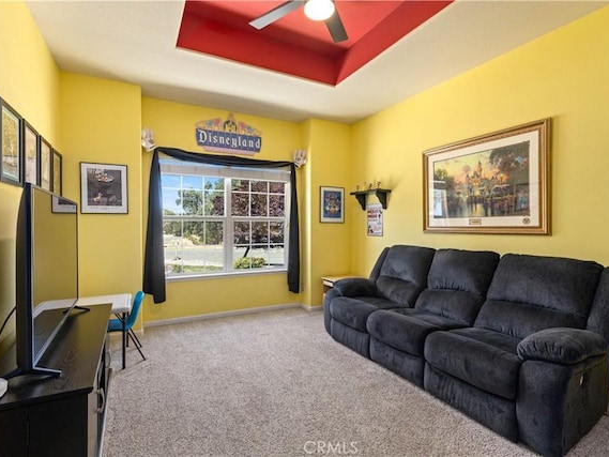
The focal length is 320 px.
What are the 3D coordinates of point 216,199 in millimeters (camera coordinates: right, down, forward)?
(-1223, -400, 4419)

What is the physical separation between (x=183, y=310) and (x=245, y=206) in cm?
164

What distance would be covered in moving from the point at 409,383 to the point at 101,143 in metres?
3.77

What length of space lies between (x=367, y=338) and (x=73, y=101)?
149 inches

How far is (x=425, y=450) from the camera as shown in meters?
1.83

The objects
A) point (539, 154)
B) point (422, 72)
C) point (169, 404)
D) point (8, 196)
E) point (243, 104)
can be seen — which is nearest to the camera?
point (8, 196)

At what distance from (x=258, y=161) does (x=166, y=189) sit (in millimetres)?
1286

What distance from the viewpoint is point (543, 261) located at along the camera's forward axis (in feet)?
8.11

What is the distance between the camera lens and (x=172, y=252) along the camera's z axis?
4.18 m

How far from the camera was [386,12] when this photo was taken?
9.34 ft

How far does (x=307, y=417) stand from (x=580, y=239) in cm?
242

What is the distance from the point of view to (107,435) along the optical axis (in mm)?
1901

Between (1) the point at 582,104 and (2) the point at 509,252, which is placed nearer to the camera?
(1) the point at 582,104

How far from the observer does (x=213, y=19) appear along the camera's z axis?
2.93 m

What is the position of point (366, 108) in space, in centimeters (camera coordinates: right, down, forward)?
(82, -160, 432)

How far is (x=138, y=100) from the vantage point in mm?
3525

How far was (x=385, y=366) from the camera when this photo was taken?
282 centimetres

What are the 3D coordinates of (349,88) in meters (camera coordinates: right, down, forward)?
(0.50, -1.58, 3.64)

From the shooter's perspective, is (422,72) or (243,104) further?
(243,104)

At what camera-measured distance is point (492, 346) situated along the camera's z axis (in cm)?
213

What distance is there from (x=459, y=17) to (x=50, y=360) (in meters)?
3.36

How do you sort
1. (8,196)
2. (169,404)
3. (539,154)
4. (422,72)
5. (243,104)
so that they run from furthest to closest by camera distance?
(243,104), (422,72), (539,154), (169,404), (8,196)

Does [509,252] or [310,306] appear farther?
[310,306]
